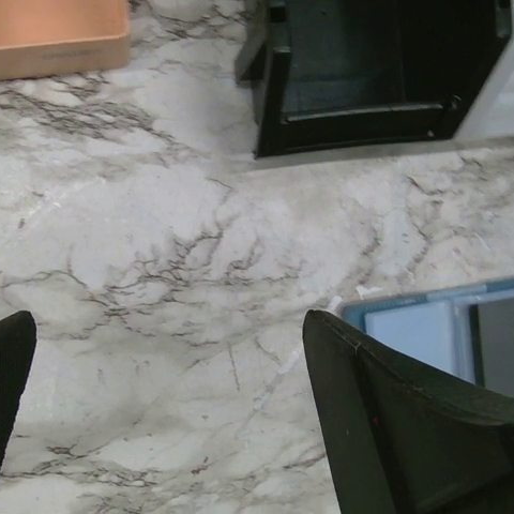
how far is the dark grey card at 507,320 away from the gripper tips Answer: That's about 0.264 m.
